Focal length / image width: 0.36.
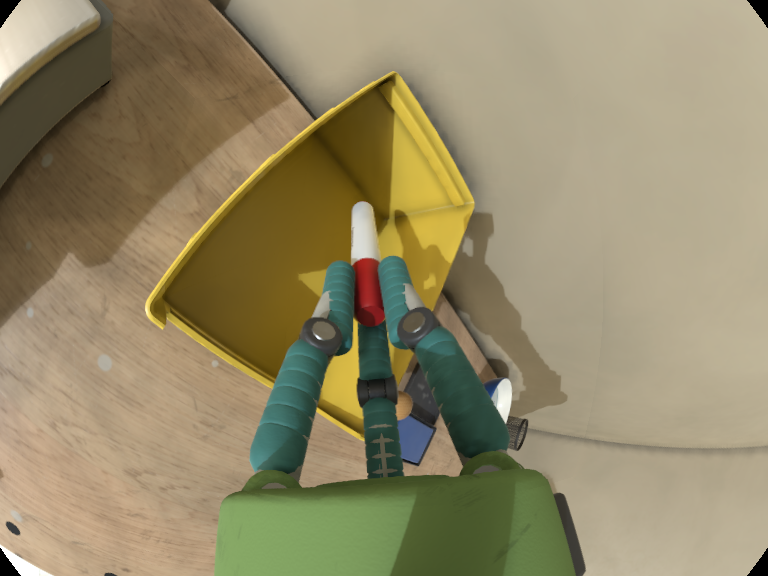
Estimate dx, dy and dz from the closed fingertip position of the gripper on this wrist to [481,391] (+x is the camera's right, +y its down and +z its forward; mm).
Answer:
(32, 23, -65)

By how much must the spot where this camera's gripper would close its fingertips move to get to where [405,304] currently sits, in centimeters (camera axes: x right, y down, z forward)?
(1.5, 0.3, -2.8)

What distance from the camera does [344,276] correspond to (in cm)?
12.0

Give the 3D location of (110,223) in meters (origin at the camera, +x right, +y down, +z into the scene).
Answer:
(-0.208, -0.049, 0.136)

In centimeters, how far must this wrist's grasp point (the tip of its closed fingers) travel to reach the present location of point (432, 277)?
10.8

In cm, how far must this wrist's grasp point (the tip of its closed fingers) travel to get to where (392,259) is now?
2.0

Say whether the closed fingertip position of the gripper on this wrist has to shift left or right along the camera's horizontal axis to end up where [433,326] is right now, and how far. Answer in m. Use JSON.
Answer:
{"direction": "right", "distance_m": 0.022}

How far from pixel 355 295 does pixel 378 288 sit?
11mm

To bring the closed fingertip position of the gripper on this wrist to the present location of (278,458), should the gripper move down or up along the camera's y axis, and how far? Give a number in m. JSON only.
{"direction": "down", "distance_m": 0.035}

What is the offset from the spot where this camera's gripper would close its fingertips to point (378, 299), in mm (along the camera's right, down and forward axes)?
(5, 1, -13)

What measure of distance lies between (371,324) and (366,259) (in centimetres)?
3.5

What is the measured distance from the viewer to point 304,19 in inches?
6.78

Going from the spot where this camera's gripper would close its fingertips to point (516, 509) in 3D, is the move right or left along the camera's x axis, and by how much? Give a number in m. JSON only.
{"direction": "right", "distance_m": 0.027}

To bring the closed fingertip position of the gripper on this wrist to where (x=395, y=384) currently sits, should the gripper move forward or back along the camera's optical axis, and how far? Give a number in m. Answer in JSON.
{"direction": "back", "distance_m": 0.022}

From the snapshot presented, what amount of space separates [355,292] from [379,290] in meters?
0.011

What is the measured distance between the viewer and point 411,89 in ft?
0.685

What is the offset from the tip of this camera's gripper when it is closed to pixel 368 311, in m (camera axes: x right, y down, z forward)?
(0.001, 0.006, -0.013)

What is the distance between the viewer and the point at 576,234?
246 mm

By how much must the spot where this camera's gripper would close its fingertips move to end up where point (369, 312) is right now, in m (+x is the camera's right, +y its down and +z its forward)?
(0.001, 0.007, -0.013)

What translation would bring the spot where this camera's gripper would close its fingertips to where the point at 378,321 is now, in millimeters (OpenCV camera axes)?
(5, 11, -9)
